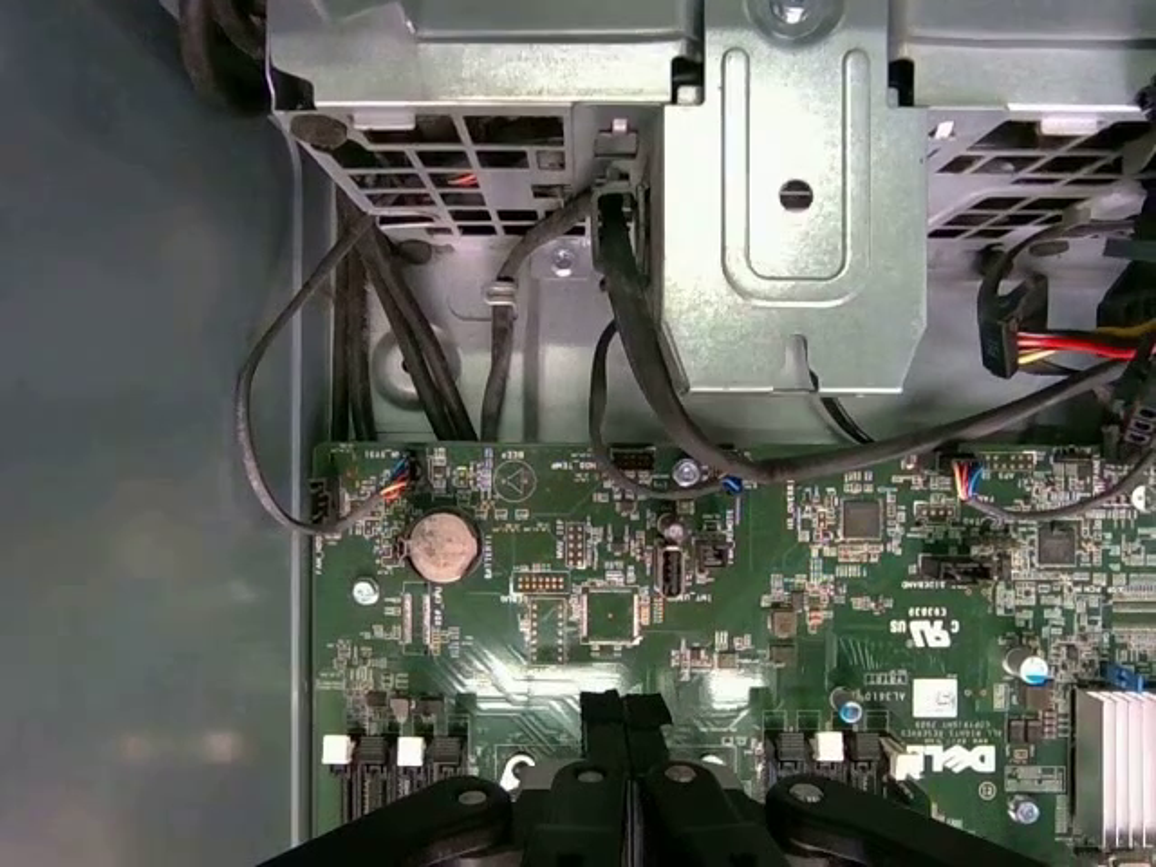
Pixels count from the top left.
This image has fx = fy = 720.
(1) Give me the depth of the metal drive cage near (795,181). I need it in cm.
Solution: about 12.9 cm
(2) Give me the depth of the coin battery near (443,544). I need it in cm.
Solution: about 20.4 cm
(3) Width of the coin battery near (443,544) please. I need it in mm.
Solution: about 21 mm
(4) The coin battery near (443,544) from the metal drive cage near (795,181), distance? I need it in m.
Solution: about 0.133 m
